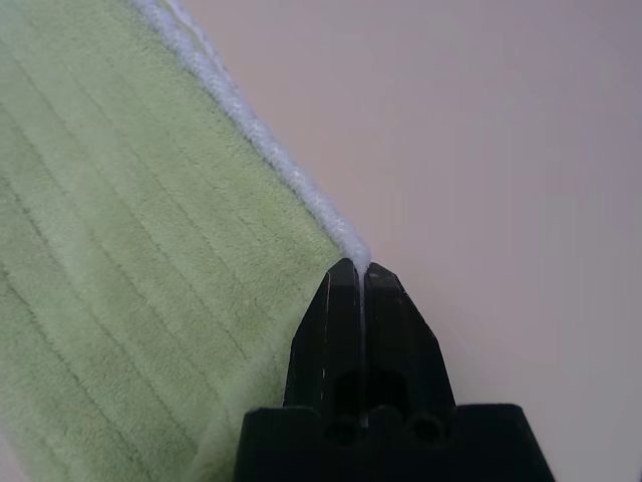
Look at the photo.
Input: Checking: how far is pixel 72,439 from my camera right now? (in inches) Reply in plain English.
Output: That's 4.5 in.
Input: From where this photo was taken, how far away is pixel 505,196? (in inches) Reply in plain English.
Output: Somewhere near 7.7 in.
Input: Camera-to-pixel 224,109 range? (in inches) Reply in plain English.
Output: 5.8 in or so.
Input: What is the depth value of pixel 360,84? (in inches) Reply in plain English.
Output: Close to 7.5 in.
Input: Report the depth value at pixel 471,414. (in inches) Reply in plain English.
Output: Its depth is about 2.6 in.
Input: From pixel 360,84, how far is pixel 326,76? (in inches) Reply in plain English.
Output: 0.7 in
